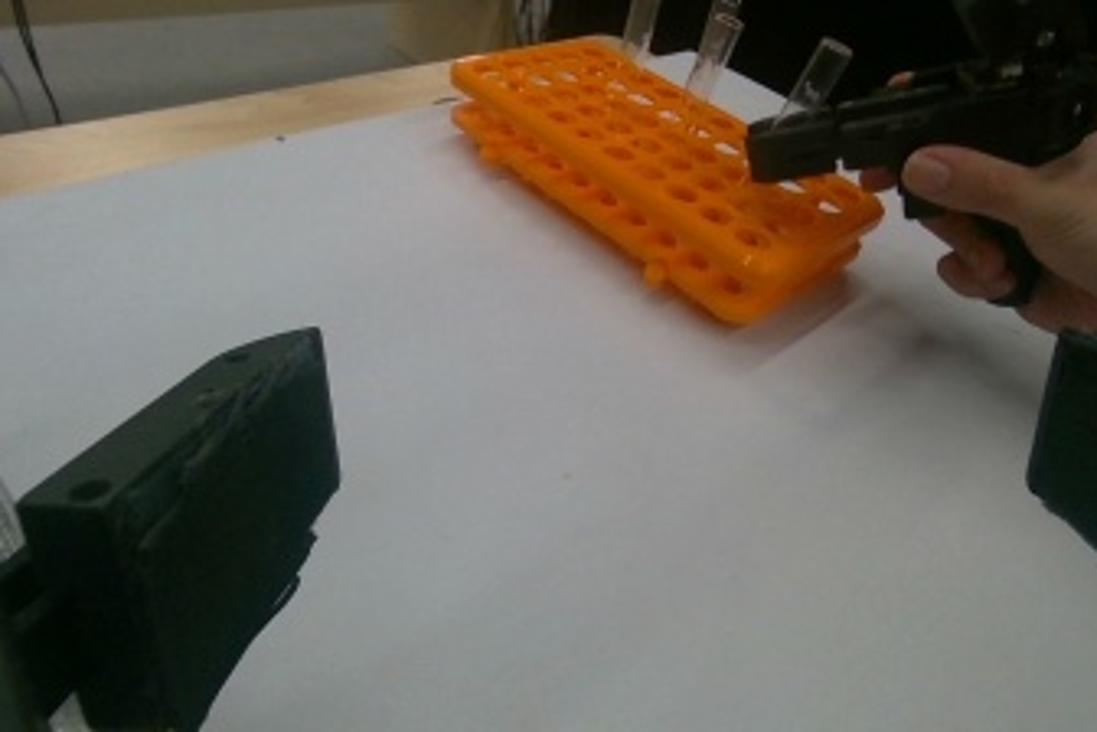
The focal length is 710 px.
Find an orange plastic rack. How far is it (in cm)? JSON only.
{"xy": [628, 151], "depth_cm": 37.7}
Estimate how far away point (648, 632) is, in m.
0.231
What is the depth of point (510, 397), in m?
0.298
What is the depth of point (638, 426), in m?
0.298
